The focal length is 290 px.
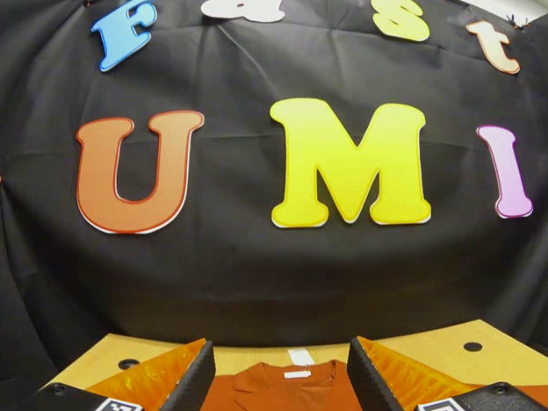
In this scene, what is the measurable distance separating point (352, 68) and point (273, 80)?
7.68 inches

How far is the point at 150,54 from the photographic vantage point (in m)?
0.59

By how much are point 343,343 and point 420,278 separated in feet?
0.89

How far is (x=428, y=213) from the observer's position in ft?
1.85

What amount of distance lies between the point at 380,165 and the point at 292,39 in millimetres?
420

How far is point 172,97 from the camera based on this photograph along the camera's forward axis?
22.95 inches

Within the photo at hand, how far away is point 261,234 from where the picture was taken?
1.852ft

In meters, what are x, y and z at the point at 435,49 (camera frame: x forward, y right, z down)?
(0.587, 0.447, -0.522)

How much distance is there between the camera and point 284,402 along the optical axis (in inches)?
15.68

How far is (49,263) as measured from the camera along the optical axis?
22.35 inches

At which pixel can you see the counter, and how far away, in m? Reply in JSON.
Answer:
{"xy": [501, 349], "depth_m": 0.450}

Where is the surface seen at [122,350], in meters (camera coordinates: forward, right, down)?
(0.566, -0.408, 0.421)

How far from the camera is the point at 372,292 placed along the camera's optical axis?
0.57 metres

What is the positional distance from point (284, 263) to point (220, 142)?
1.042 feet

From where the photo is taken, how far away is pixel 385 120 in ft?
1.87
